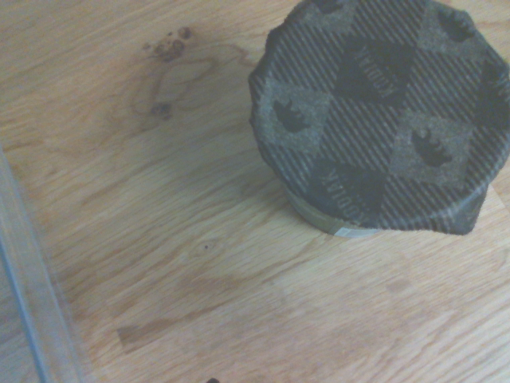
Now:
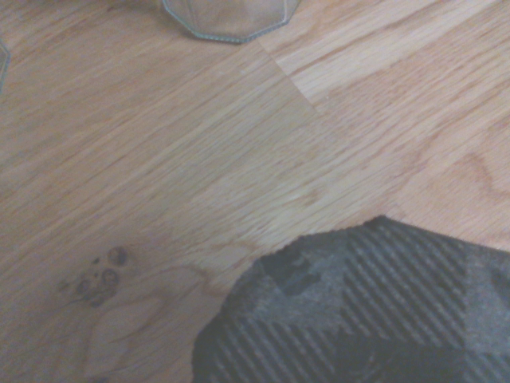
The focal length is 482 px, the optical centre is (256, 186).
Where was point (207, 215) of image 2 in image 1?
[249, 14]
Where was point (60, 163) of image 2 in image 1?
out of view
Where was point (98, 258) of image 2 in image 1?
[171, 32]
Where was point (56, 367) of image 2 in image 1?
[138, 94]
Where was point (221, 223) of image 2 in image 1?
[258, 20]
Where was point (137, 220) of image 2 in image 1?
[200, 12]
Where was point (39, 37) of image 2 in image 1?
out of view
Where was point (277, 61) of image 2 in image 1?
out of view
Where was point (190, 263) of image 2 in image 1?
[233, 44]
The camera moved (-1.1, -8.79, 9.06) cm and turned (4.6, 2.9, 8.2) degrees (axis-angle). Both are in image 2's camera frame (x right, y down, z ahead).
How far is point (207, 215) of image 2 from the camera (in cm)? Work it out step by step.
Same point in image 1: (249, 14)
Lens distortion: small
Without the rotation = (249, 14) rotated by (-4.6, -2.9, -8.2) degrees = (204, 60)
Parallax in y = 60 - 215 = -155 px
Pixels from centre = 60 - 186 = -126 px
Depth = (focal length · move down - pixels from centre · move ahead) / parallax = (482 · (-8.79) - (-126) · 9.06) / (-155) = (-4236.78 - (-1141.56)) / (-155) = -3095.22 / (-155) = 20.0 cm
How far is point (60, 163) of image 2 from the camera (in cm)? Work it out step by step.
Same point in image 1: out of view, so can't triangulate
Depth ≈ 21.4 cm
